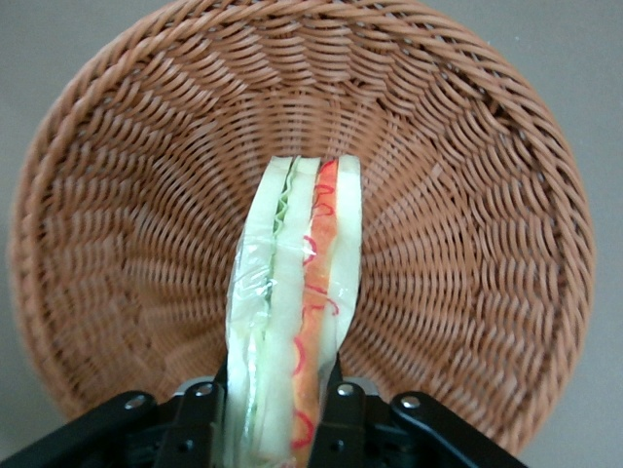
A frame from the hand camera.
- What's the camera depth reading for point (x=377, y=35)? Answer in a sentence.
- Point (x=377, y=35) lies at roughly 18.0 centimeters from the camera.
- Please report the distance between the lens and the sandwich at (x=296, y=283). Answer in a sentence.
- From the lens, the sandwich at (x=296, y=283) is about 14.8 centimeters away.
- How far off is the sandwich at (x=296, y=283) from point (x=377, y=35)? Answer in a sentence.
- The distance separating point (x=377, y=35) and the sandwich at (x=296, y=283) is roughly 12.5 centimeters.
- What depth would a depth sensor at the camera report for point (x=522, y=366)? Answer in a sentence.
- From the viewpoint of this photo, point (x=522, y=366) is 20.5 centimeters away.
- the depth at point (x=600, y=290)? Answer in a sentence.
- The distance between the lens and point (x=600, y=290) is 23.4 centimeters.
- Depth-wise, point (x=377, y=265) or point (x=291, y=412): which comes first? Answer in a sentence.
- In the depth comparison of point (x=377, y=265) and point (x=291, y=412), the closer one is point (x=291, y=412).
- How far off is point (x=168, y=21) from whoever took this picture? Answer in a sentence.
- From the viewpoint of this photo, point (x=168, y=21) is 17.1 centimeters away.
